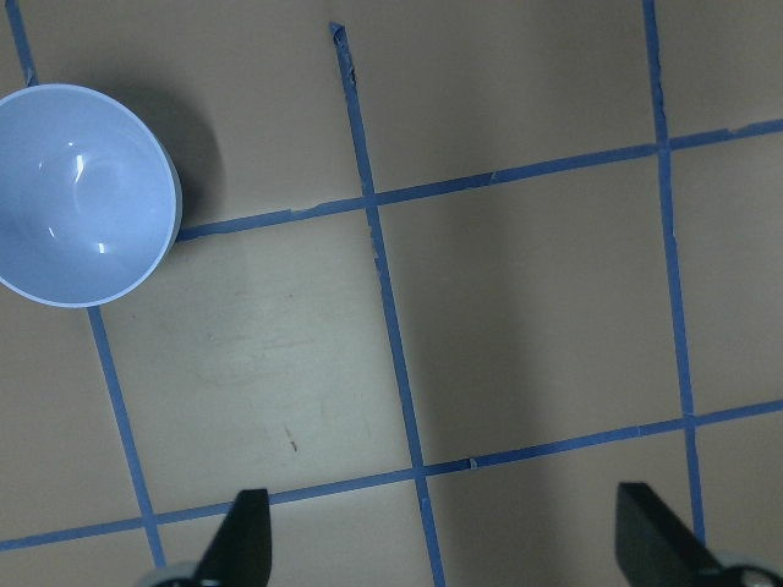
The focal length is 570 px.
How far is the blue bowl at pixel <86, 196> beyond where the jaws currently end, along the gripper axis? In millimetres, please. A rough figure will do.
294
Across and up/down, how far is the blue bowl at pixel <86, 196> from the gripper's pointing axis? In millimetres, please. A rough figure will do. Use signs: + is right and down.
(-256, -103)
